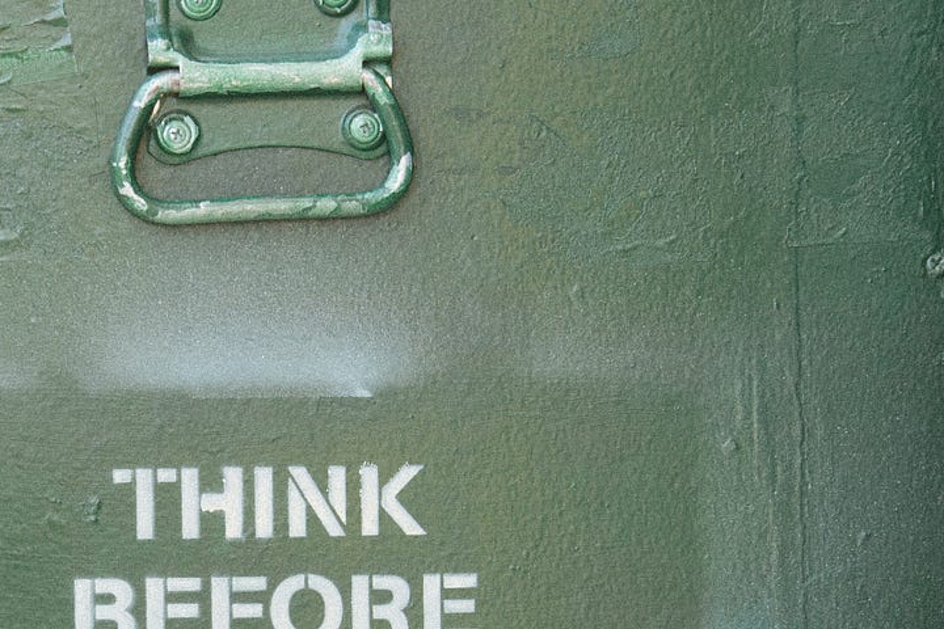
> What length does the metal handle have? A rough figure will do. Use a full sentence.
End to end, the metal handle spans about 13 cm.
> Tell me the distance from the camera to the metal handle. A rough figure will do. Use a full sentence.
The distance from the camera to the metal handle is 85 cm.
